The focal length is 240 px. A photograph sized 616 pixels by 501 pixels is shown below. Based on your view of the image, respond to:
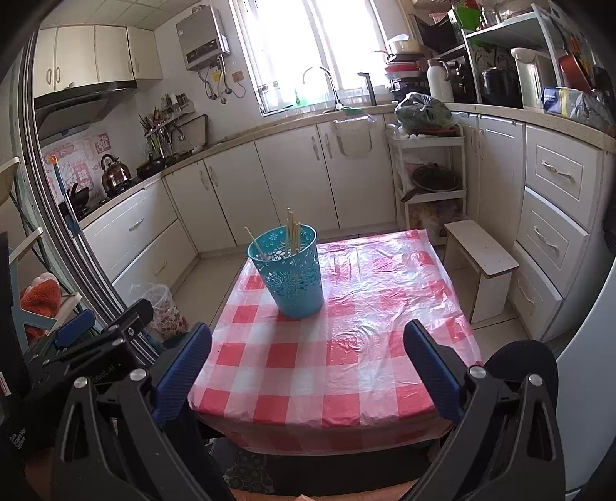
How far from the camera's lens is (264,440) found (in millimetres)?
328

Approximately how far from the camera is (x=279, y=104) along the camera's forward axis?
158.4 centimetres

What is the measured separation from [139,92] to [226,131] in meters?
1.046

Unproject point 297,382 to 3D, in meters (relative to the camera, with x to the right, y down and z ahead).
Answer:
(-0.018, 0.206, 0.355)

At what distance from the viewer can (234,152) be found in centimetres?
127.3

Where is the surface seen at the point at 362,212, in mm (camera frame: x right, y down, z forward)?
(337, -282, 1413)

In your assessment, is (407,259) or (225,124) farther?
(225,124)

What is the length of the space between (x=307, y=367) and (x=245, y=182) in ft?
4.138

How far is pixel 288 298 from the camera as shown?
44.6 cm

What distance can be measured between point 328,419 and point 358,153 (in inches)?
45.65

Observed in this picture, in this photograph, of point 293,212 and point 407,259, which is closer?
point 407,259

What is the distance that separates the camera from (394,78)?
1142 mm

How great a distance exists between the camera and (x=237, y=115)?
1595 millimetres

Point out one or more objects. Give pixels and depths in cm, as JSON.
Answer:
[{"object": "teal perforated holder", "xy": [290, 269], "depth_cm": 40.3}, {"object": "narrow trolley", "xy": [431, 196], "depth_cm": 102.8}, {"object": "low wooden stool", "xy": [481, 262], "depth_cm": 67.7}, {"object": "red-and-white checked cloth", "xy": [347, 347], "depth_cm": 39.5}]

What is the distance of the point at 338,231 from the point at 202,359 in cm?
145.1

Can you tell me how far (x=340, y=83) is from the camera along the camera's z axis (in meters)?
1.442

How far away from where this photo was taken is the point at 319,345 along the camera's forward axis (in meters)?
0.412

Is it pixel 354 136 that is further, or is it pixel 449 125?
pixel 354 136
